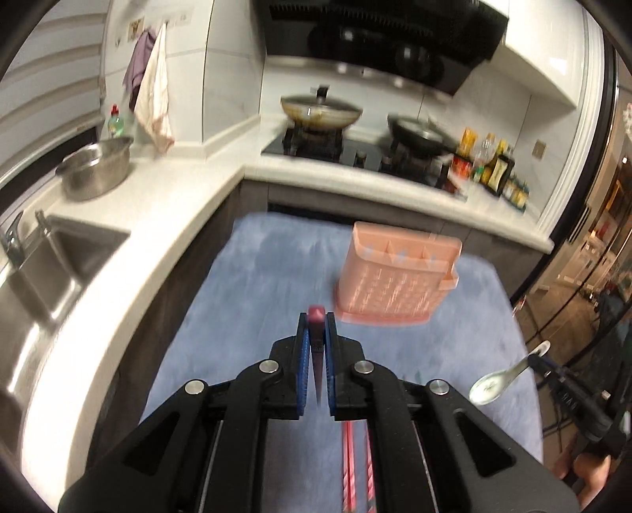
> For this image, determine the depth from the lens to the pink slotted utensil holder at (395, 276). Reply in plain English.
31.8 cm or so.
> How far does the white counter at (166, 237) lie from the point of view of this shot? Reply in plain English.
I'd estimate 38.2 cm.
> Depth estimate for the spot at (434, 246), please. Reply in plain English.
That's 35.8 cm.
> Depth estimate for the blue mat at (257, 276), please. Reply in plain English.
The blue mat at (257, 276) sits about 43.2 cm away.
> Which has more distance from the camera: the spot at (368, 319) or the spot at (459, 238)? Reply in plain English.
The spot at (459, 238), it's more distant.
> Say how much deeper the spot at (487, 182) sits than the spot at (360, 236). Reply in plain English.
Roughly 59.5 cm.
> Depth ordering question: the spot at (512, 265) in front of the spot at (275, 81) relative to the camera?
yes
